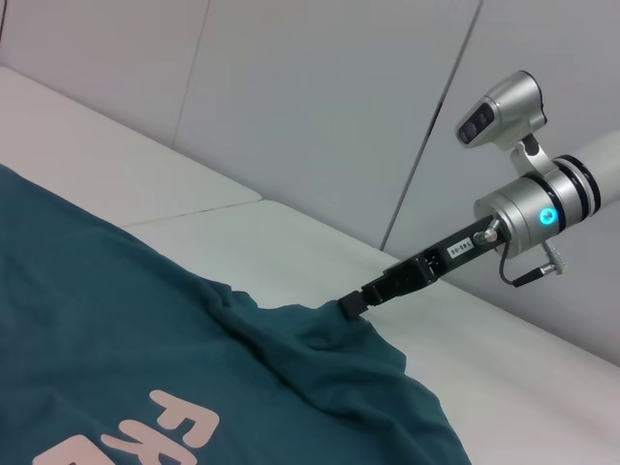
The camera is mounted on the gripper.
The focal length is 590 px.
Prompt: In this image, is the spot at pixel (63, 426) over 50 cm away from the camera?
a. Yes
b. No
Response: b

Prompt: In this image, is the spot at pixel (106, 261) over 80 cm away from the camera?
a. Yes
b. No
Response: b

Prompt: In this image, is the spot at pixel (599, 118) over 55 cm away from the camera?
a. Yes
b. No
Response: a

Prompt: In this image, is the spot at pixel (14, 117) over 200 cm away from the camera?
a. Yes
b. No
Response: b

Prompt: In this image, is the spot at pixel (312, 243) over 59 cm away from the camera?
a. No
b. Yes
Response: b

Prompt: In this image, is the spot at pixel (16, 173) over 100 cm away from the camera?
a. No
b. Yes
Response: a

